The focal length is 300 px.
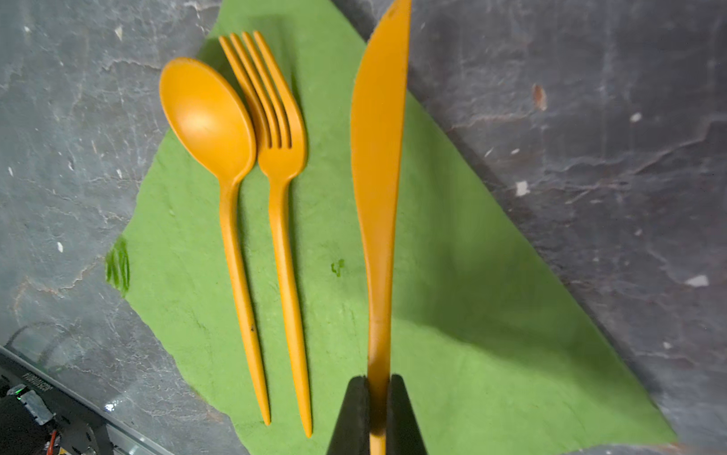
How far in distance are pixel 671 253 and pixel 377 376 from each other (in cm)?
9.0

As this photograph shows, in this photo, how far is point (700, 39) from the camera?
2.67 inches

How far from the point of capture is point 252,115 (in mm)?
118

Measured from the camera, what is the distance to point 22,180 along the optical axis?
22.4 cm

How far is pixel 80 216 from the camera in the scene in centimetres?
20.6

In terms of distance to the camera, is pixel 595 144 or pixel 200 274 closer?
pixel 595 144

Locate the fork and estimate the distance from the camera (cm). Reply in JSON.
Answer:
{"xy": [282, 203], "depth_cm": 12.3}

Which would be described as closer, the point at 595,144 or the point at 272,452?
the point at 595,144

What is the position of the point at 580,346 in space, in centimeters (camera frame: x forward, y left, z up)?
(9.2, -6.9, -3.5)

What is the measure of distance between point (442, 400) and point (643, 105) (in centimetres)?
11.5

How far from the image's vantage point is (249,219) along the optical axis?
139 millimetres

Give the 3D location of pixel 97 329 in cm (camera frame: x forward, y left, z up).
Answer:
(24.3, 20.4, -7.4)

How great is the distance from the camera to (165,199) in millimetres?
158

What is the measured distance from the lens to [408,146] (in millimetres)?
100

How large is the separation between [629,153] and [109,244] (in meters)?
0.267

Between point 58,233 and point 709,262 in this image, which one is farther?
point 58,233

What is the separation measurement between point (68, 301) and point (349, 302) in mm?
259

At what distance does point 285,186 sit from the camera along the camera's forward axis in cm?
12.2
